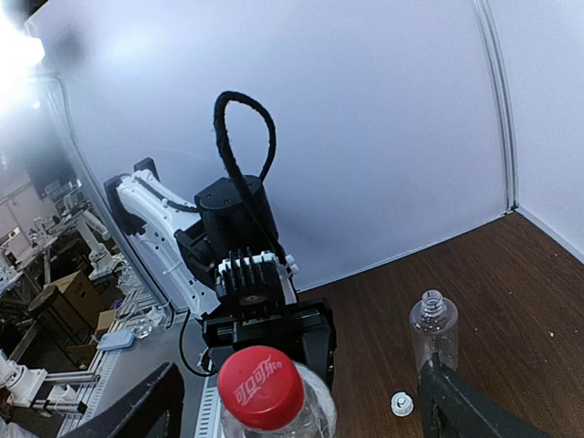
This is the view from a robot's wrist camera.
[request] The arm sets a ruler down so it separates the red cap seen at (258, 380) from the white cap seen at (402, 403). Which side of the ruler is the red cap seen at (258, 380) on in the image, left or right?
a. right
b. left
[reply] b. left
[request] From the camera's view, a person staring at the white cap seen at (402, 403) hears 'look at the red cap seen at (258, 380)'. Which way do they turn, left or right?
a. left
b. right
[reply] a. left
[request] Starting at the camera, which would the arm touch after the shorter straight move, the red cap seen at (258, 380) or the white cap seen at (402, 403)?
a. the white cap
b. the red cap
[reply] b. the red cap
